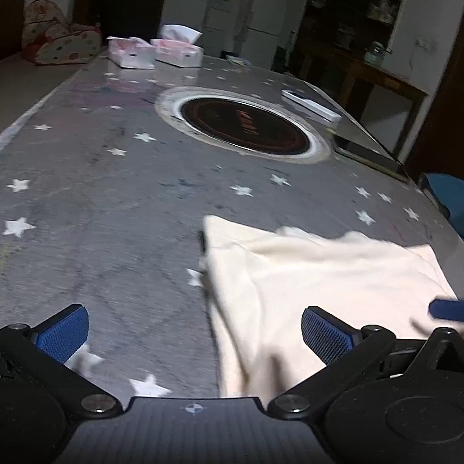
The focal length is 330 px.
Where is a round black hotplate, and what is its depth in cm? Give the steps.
Pixel: (244, 125)
Edge pixels: (182, 107), (310, 144)
Size in the image = sqrt((310 - 182)^2 + (144 - 107)^2) = 133 px
Actual size: about 23.2 cm
Depth = focal length * actual size / size in the image = 330 * 23.2 / 133 = 57.6 cm
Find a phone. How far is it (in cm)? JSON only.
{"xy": [343, 145], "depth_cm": 54.7}
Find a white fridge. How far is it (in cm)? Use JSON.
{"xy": [264, 18], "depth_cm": 376.8}
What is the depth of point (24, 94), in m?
2.201
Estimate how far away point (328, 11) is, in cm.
346.9
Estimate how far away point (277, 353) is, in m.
0.182
